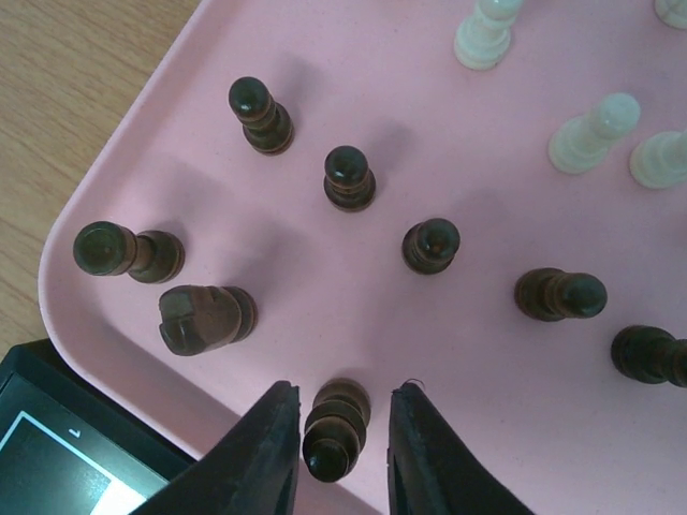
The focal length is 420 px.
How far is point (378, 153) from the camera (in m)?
0.130
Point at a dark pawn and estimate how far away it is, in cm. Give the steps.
Location: (268, 128)
Edges: (243, 128), (277, 103)
Apparent span = √((277 − 243)² + (128 − 103)²) = 42 px
True span ≈ 1.2 cm
Depth = focal length × true span / apparent span = 420 × 1.2 / 42 = 12.0 cm
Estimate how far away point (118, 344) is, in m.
0.129
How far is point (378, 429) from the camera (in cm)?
12.4
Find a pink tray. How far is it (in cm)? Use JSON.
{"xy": [581, 439], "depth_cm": 12.0}
